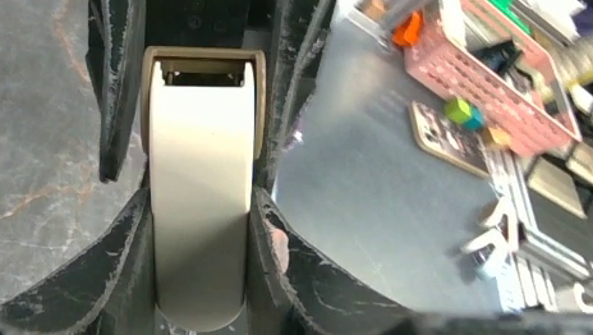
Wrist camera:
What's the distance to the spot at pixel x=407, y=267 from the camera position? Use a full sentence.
The spot at pixel x=407, y=267 lies at roughly 61.5 cm from the camera.
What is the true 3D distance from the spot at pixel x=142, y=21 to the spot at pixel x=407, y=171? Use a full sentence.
In the real scene, the spot at pixel x=142, y=21 and the spot at pixel x=407, y=171 are separated by 56.3 cm, point to point.
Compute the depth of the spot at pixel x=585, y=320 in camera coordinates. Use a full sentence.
The camera sees the spot at pixel x=585, y=320 at a depth of 3.8 cm.
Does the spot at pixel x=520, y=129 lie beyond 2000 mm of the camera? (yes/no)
no
